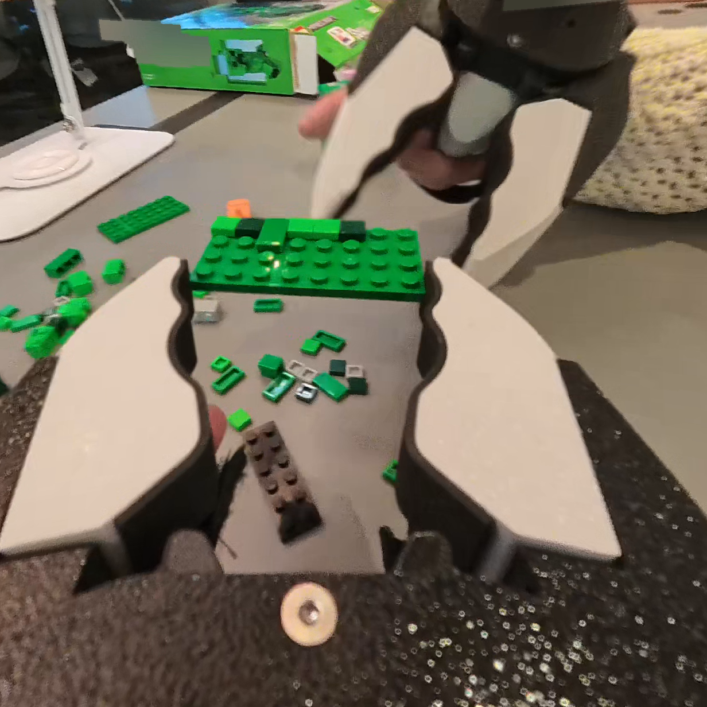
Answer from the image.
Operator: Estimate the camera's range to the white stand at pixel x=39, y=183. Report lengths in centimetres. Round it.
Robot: 37
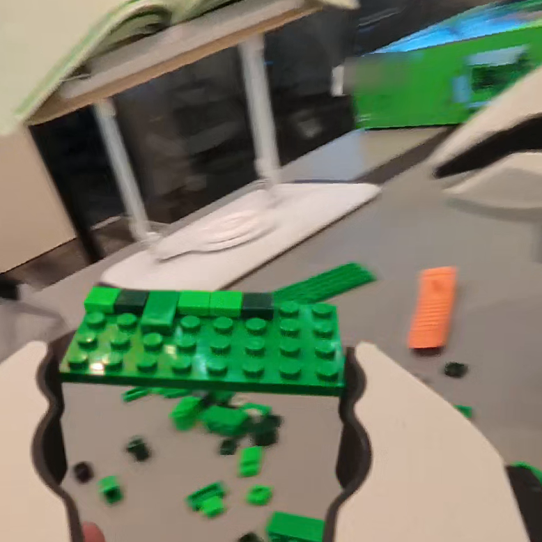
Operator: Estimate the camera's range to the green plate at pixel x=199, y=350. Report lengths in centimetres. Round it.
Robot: 13
